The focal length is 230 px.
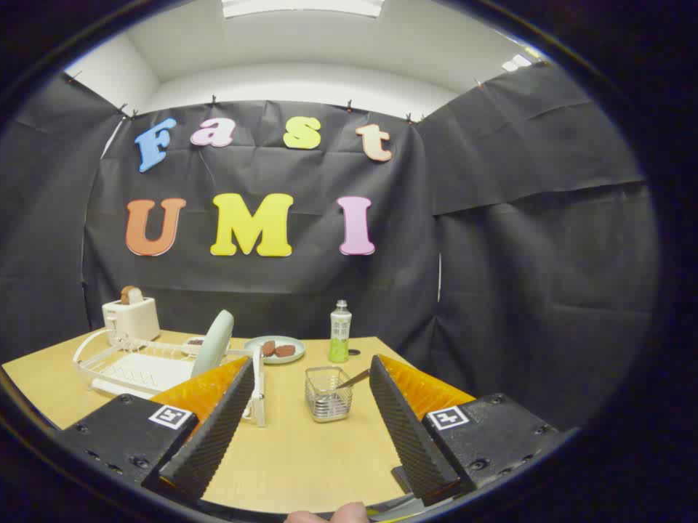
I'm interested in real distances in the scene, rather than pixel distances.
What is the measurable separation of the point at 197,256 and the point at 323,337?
2.114 ft

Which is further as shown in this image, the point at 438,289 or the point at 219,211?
the point at 438,289

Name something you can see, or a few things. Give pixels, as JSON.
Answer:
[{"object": "spoon", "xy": [352, 380]}, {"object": "wooden table", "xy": [294, 457]}, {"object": "pale plate", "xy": [213, 341]}]

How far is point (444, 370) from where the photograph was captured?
3.177ft

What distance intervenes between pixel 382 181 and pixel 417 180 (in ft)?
0.70

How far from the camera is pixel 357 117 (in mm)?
1040

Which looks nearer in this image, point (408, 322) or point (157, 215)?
point (157, 215)

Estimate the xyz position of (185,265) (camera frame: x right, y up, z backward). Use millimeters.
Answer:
(-642, -14, -761)

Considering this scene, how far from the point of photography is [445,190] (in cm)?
104.5

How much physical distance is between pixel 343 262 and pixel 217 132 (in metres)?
0.92

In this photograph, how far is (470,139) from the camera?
0.83 m

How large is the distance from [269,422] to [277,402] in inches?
2.85

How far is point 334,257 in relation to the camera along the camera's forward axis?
962mm

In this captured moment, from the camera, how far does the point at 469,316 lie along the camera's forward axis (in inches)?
35.63

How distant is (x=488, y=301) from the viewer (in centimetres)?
82.2

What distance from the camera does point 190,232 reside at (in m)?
0.78

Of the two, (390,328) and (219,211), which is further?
(390,328)

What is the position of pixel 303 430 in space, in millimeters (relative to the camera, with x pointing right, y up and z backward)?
(-61, -319, -280)
